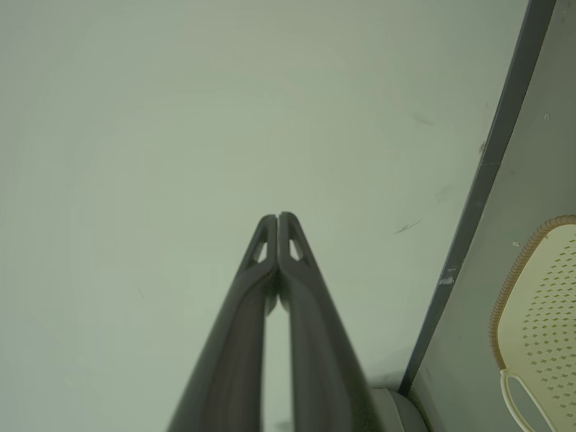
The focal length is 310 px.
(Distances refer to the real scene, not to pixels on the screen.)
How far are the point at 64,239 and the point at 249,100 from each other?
0.458 metres

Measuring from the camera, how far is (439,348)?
95.4 cm

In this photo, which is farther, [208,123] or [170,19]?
[208,123]

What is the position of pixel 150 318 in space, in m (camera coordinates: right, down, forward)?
(-0.349, 0.262, 0.757)

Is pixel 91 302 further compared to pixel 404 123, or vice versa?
pixel 91 302

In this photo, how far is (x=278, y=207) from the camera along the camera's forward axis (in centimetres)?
61.5

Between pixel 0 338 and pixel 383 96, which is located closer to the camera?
pixel 383 96

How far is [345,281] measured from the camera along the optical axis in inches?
31.25

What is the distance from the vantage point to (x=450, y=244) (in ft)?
2.499

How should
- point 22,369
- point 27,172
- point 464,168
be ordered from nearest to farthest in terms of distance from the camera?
point 27,172, point 464,168, point 22,369

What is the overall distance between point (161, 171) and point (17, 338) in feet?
2.113

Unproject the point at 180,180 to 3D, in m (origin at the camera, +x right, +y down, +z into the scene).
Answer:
(-0.194, -0.066, 0.544)

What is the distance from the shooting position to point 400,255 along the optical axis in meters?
0.763

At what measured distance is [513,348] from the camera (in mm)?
487

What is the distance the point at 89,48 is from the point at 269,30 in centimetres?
25.2

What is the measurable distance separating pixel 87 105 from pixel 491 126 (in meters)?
0.696

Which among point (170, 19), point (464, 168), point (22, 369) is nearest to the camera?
point (170, 19)

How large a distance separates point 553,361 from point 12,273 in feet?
3.274

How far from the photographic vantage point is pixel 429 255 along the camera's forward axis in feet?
2.542

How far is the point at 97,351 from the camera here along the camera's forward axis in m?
0.805

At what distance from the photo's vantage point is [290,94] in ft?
1.601

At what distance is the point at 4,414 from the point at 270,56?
1.416 meters

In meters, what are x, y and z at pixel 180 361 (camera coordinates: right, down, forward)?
(-0.320, 0.436, 0.900)
